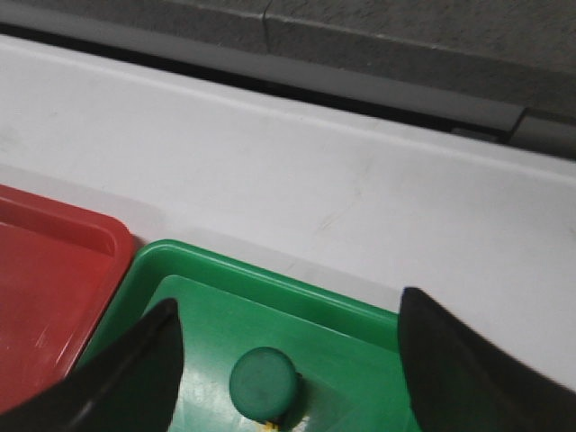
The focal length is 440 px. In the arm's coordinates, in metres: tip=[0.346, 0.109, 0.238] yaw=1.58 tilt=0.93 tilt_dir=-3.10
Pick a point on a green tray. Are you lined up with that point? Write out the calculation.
Green tray: pixel (238, 306)
Going straight down, the gripper lands at: (313, 430)
Offset right in the image ~ -0.054 m
Offset up in the image ~ 0.087 m
Image right, in the arm's axes = (cos(yaw), sin(yaw)) = (cos(1.58), sin(1.58)) = (-0.009, 1.000)
Image up, in the arm's axes = (-sin(yaw), cos(yaw)) = (-1.000, -0.009)
Move = offset right * image right + offset up * image up = -0.054 * (-0.009, 1.000) + 0.087 * (-1.000, -0.009) = (-0.087, -0.055) m
New position = tip + move = (0.346, 0.109) + (-0.087, -0.055) = (0.259, 0.054) m
Distance to move = sqrt((-0.087)**2 + (-0.055)**2) = 0.103 m
Lined up (within 0.02 m)? 0.103 >= 0.02, so no
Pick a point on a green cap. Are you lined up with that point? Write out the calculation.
Green cap: pixel (265, 377)
Going straight down, the gripper lands at: (313, 430)
Offset right in the image ~ -0.025 m
Offset up in the image ~ 0.018 m
Image right, in the arm's axes = (cos(yaw), sin(yaw)) = (cos(1.58), sin(1.58)) = (-0.009, 1.000)
Image up, in the arm's axes = (-sin(yaw), cos(yaw)) = (-1.000, -0.009)
Move = offset right * image right + offset up * image up = -0.025 * (-0.009, 1.000) + 0.018 * (-1.000, -0.009) = (-0.018, -0.025) m
New position = tip + move = (0.346, 0.109) + (-0.018, -0.025) = (0.328, 0.084) m
Distance to move = sqrt((-0.018)**2 + (-0.025)**2) = 0.031 m
Lined up (within 0.02 m)? 0.031 >= 0.02, so no
